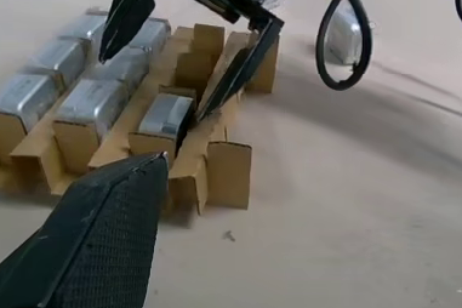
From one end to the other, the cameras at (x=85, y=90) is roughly 0.053 meters.
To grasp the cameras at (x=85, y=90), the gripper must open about 0.030 meters.
